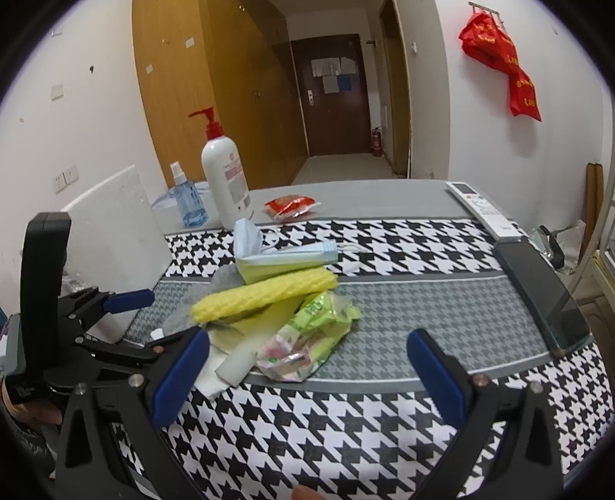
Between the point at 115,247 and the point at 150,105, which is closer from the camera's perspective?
the point at 115,247

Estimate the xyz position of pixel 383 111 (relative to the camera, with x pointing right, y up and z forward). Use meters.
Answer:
(1.045, 2.082, 2.673)

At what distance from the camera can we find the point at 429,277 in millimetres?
223

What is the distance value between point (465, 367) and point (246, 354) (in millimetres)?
175

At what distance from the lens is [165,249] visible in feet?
1.005

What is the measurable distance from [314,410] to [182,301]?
18.1 centimetres

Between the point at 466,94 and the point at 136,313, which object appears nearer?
the point at 136,313

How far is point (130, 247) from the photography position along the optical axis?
23.6 centimetres

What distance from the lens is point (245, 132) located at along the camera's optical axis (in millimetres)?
1486

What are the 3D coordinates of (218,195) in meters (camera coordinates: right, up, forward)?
(-0.135, 0.100, 0.326)

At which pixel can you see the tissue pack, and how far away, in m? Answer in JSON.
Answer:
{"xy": [311, 339], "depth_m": 0.163}

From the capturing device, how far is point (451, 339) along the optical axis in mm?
163

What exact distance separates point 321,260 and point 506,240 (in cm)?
25.2

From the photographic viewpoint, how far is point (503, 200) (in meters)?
1.028

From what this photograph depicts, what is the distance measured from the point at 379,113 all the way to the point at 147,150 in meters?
3.214

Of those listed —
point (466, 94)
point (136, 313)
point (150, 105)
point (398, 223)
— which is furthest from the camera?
point (150, 105)

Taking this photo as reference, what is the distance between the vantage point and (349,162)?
10.249 ft

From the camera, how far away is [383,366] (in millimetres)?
160
